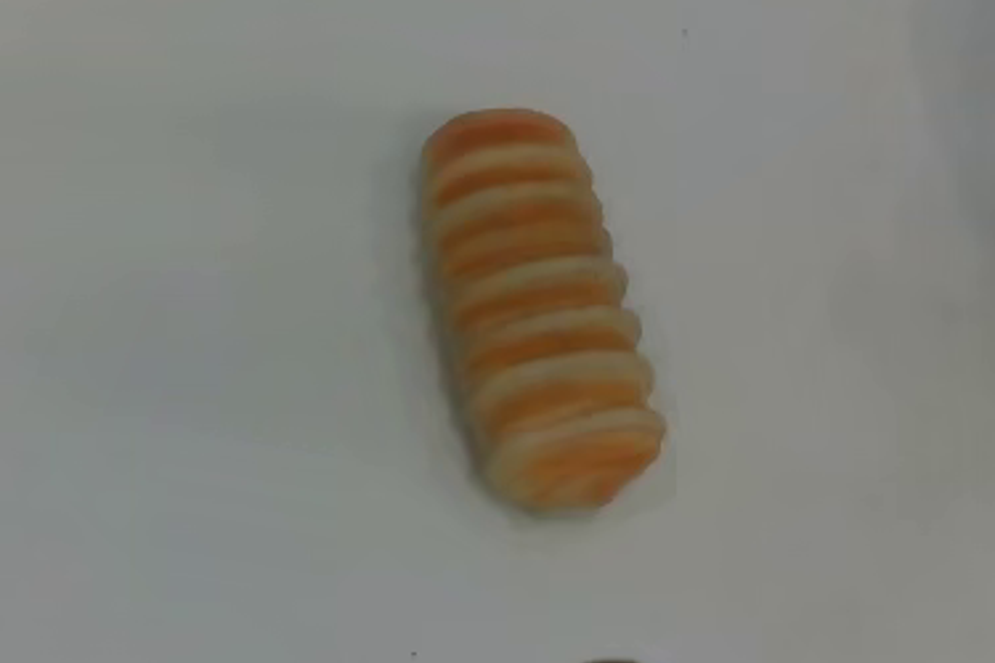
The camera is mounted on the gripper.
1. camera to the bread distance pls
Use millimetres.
513
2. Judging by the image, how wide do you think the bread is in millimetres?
61
